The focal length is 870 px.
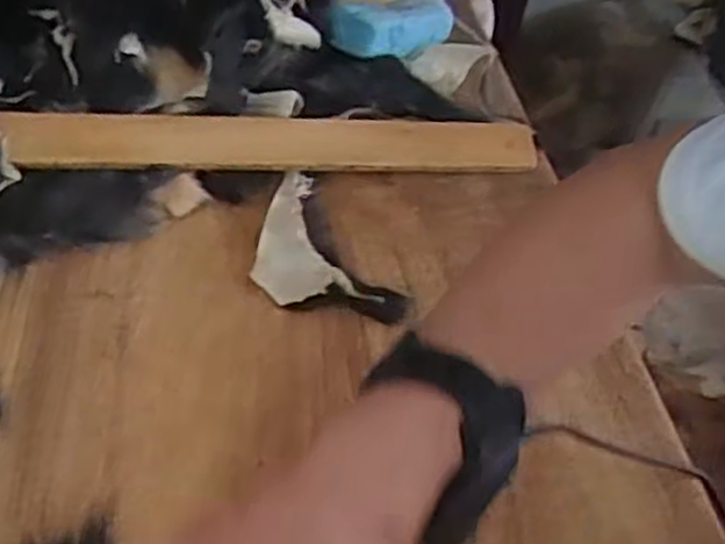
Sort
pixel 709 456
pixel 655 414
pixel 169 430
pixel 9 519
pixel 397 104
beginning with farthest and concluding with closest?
pixel 709 456, pixel 397 104, pixel 655 414, pixel 169 430, pixel 9 519

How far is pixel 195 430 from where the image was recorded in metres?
0.539

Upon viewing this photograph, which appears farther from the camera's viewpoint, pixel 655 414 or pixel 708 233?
pixel 655 414

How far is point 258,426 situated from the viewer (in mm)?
546

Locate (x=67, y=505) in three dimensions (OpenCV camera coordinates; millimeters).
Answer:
(-168, 133, 490)

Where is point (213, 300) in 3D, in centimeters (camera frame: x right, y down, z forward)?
(-10.7, 2.0, 62.1)

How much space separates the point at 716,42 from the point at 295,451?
4.092ft

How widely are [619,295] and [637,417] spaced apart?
19.0cm

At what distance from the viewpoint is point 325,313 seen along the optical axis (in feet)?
2.032

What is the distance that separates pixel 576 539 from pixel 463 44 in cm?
55.8

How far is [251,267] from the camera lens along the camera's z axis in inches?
25.93

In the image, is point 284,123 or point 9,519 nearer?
point 9,519

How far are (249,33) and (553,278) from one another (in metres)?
0.428

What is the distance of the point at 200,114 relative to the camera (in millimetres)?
721

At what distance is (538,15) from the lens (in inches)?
108.71

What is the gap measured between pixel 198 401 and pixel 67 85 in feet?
0.954

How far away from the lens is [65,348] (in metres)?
0.583

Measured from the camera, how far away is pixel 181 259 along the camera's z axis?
652 mm

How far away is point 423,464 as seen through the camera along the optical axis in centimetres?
33.3

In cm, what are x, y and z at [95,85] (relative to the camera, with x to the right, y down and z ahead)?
(-21.2, -14.8, 68.6)

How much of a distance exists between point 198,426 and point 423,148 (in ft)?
1.080

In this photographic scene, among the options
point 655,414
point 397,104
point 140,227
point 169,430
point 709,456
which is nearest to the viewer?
point 169,430

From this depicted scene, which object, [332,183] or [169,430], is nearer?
[169,430]
